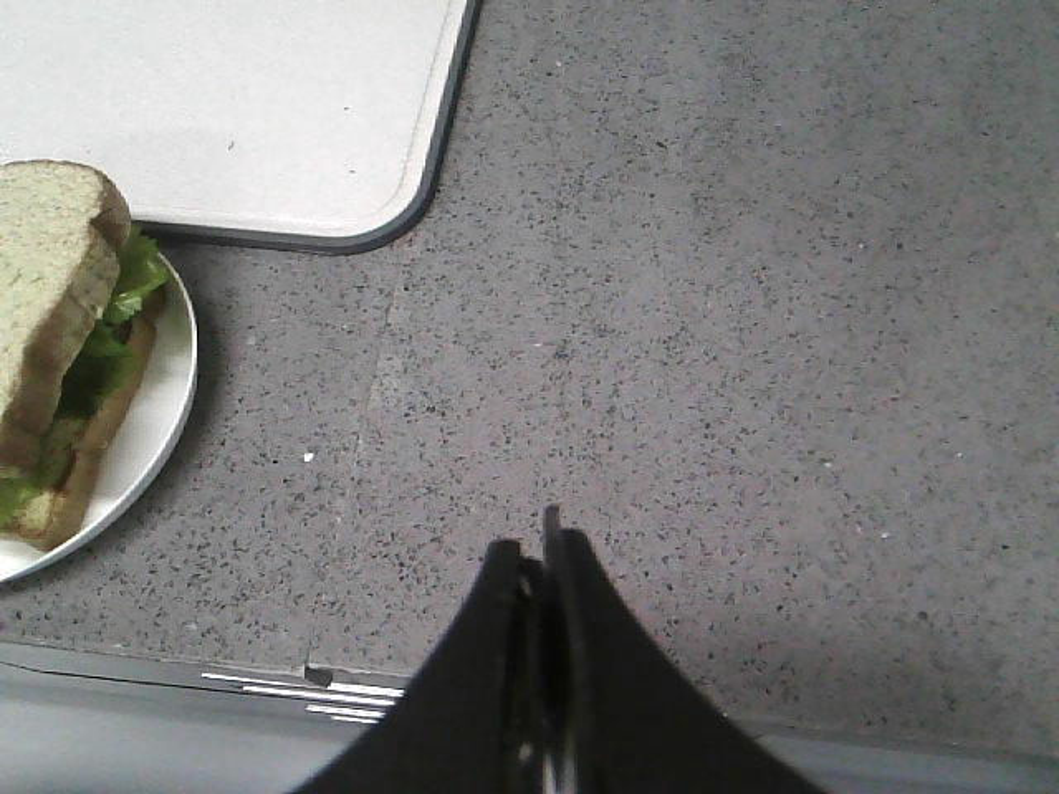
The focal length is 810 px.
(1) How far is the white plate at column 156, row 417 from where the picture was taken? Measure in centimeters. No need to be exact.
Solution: 36 cm.
